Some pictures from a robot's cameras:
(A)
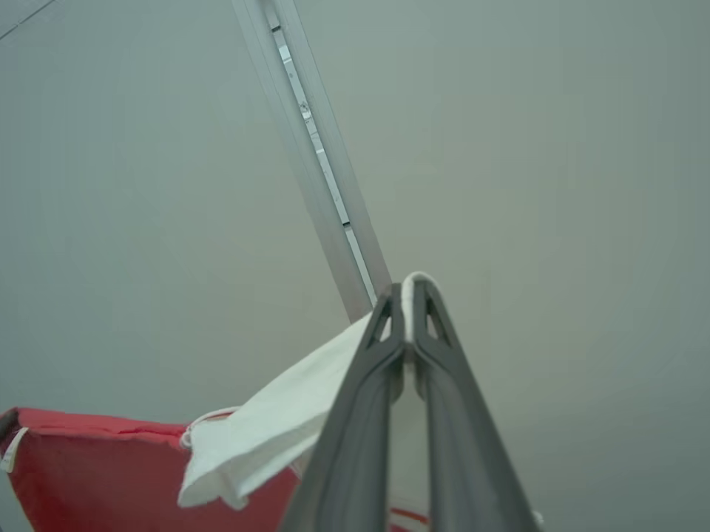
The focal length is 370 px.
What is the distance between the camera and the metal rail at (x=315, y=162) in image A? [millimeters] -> 535mm, roughly.
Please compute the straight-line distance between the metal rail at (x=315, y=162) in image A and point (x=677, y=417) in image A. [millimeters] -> Just about 630mm.
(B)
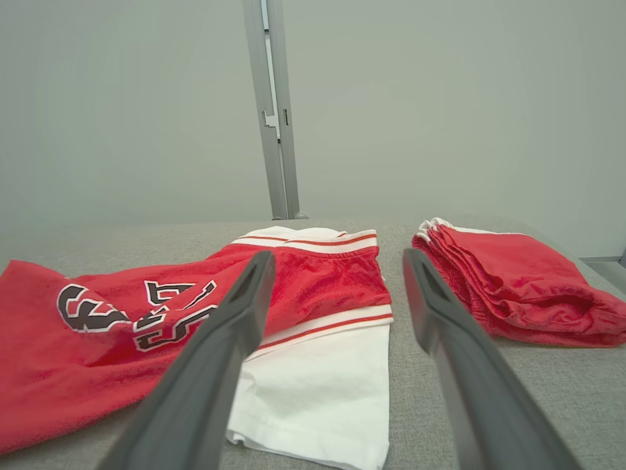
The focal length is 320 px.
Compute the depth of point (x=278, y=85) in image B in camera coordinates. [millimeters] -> Approximately 723mm.
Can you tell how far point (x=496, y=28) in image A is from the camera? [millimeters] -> Maybe 442mm.
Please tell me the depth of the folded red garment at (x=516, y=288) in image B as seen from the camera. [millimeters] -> The depth is 273mm.
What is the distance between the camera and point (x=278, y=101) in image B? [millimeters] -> It's about 739mm away.
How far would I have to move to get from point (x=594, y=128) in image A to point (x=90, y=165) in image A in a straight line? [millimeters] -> Approximately 750mm.
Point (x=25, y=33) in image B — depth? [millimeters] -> I'd say 673mm.
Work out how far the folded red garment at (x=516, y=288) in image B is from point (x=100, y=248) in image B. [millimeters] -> It's about 513mm.
